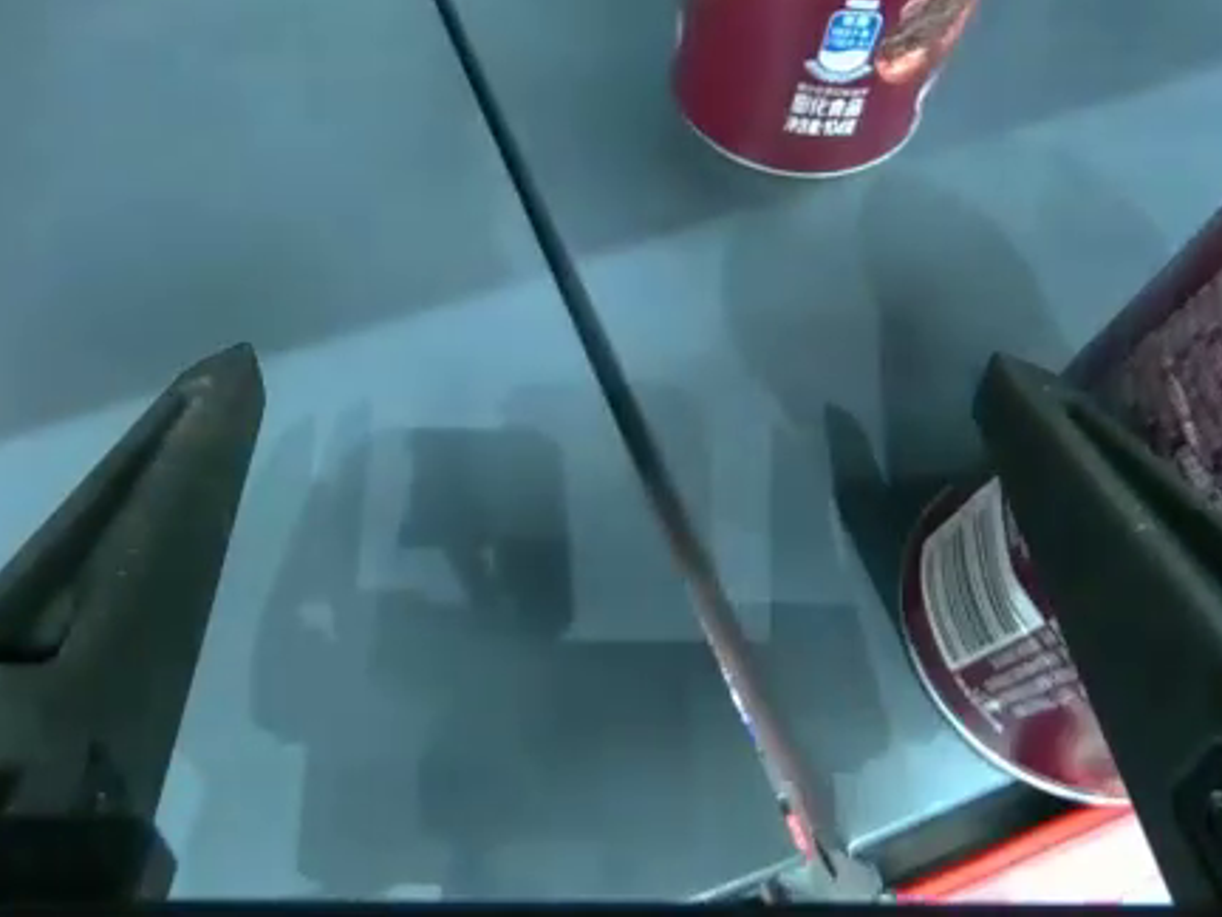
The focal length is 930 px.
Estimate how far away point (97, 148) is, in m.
0.239
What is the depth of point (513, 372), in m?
0.210
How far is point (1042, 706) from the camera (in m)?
0.148
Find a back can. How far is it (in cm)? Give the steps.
Pixel: (813, 41)
Edges: (680, 38), (957, 38)
Apparent size = 957 − 680 = 277 px
True size ≈ 6.3 cm
Depth = focal length × true size / apparent size = 930 × 6.3 / 277 = 21.2 cm
